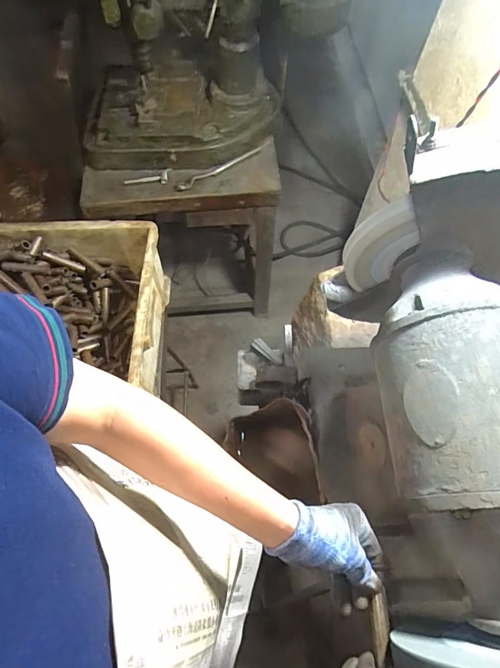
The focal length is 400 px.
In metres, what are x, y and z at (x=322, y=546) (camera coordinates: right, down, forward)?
(0.064, 0.192, 0.360)

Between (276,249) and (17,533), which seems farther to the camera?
(276,249)

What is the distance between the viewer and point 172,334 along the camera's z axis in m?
1.57

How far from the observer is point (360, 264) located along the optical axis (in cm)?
51.0

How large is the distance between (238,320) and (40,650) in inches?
56.60

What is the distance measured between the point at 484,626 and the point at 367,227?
388mm

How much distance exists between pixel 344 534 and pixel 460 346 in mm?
201

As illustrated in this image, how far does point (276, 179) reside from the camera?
103.2 cm

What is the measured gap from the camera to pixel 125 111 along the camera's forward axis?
1073 millimetres

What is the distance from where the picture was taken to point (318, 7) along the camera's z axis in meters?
0.93

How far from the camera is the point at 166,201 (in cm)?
103.0

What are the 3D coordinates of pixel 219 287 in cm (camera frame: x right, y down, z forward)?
(-13.9, -19.5, 173.7)

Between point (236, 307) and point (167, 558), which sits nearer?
point (167, 558)

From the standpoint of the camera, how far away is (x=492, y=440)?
0.34 meters

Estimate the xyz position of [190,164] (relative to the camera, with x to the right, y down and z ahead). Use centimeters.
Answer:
(-16.1, -44.3, 107.1)

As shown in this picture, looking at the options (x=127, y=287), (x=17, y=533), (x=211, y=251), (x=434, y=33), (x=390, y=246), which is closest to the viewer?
(x=17, y=533)

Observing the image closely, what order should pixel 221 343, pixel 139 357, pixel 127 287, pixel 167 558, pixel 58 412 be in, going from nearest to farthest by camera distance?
pixel 58 412
pixel 167 558
pixel 139 357
pixel 127 287
pixel 221 343

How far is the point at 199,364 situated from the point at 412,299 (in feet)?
3.73

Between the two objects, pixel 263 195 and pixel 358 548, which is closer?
pixel 358 548

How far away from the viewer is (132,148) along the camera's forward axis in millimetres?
1056

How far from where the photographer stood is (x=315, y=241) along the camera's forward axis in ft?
5.97

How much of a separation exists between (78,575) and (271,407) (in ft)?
1.58

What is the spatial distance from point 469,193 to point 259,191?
678mm
